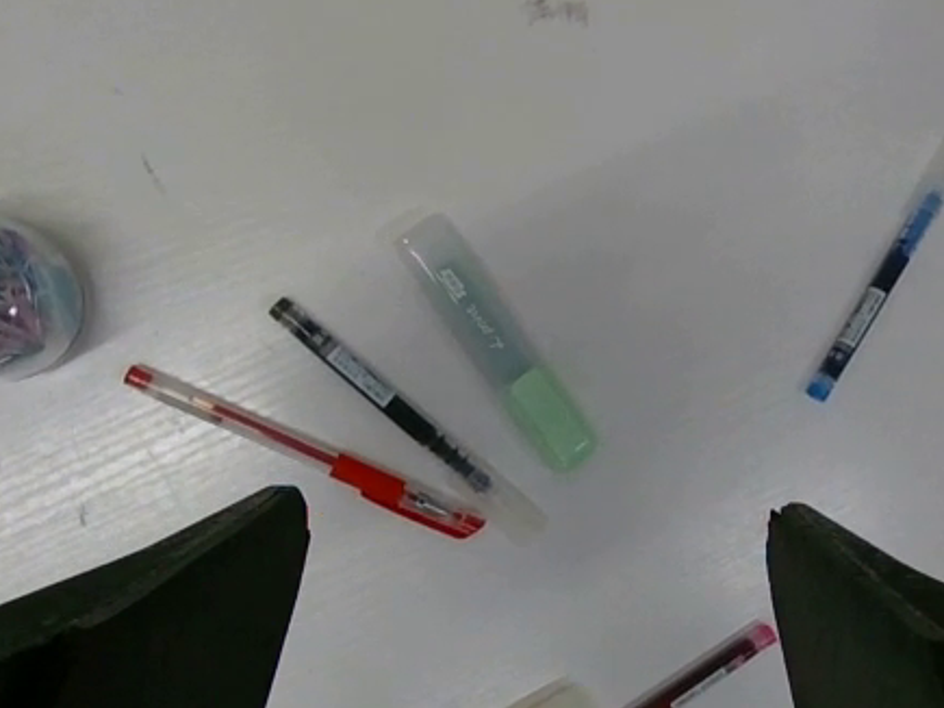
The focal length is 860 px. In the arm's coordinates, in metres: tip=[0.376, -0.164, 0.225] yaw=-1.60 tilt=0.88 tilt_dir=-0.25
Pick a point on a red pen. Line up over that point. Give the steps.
Red pen: pixel (380, 485)
Where the gripper would land: (428, 442)
Error right in the image ≈ -0.020 m
Error up in the image ≈ -0.017 m
Image right, in the arm's axes = (cos(yaw), sin(yaw)) = (cos(-1.60), sin(-1.60)) = (-0.029, -1.000)
Image up, in the arm's axes = (-sin(yaw), cos(yaw)) = (1.000, -0.029)
Move = error right · image right + error up · image up = -0.020 · (-0.029, -1.000) + (-0.017) · (1.000, -0.029) = (-0.016, 0.020) m
New position = tip + move = (0.376, -0.164) + (-0.016, 0.020) = (0.360, -0.144) m
Length of the move = √((-0.016)² + 0.020²) = 0.026 m
Lined up already (within 0.02 m)? 0.026 ≥ 0.02, so no
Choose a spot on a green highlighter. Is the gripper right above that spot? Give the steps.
Green highlighter: pixel (439, 255)
Where the gripper would land: (428, 442)
Error right in the image ≈ 0.003 m
Error up in the image ≈ 0.075 m
Image right, in the arm's axes = (cos(yaw), sin(yaw)) = (cos(-1.60), sin(-1.60)) = (-0.029, -1.000)
Image up, in the arm's axes = (-sin(yaw), cos(yaw)) = (1.000, -0.029)
Move = error right · image right + error up · image up = 0.003 · (-0.029, -1.000) + 0.075 · (1.000, -0.029) = (0.075, -0.005) m
New position = tip + move = (0.376, -0.164) + (0.075, -0.005) = (0.451, -0.169) m
Length of the move = √(0.075² + (-0.005)²) = 0.075 m
Lined up (within 0.02 m)? 0.075 ≥ 0.02, so no
